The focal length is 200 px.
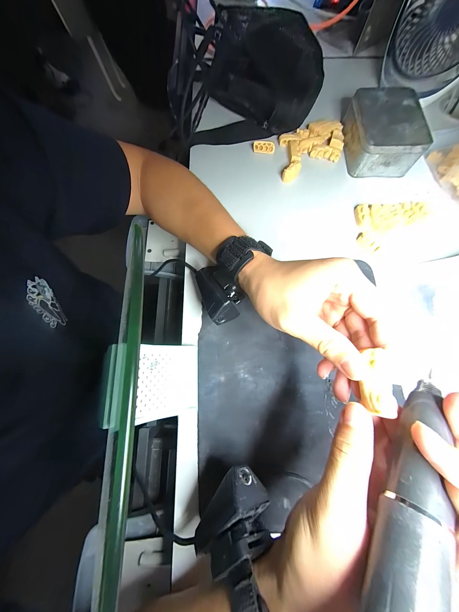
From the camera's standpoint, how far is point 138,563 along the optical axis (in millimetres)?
250

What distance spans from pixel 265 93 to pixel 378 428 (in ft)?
1.518

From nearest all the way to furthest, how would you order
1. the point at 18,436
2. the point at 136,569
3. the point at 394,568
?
the point at 394,568 < the point at 18,436 < the point at 136,569

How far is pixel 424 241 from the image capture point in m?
0.288

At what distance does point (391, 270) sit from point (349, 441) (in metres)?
0.255

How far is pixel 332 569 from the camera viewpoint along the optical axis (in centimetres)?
10.2

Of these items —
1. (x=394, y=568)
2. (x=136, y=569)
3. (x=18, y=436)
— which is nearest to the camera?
(x=394, y=568)

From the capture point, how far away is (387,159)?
0.303 meters

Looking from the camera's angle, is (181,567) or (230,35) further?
(230,35)

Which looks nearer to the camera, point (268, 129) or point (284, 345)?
point (284, 345)

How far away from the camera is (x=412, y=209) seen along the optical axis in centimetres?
30.0

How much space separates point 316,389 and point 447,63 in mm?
536

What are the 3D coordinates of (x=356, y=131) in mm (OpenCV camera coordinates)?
(194, -267, 312)

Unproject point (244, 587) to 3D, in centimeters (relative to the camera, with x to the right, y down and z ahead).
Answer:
(1.0, 18.1, 13.1)

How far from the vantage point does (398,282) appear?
27.7cm

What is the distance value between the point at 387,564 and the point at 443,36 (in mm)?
633

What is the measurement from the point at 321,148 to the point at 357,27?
316 millimetres

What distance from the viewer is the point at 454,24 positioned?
0.996 ft

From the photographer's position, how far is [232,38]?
32.0 cm

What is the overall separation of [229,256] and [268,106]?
314 millimetres

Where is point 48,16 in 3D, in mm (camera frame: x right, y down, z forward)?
(-739, -1184, 833)

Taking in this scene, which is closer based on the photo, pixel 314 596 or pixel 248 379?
pixel 314 596

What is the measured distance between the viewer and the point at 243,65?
1.073ft
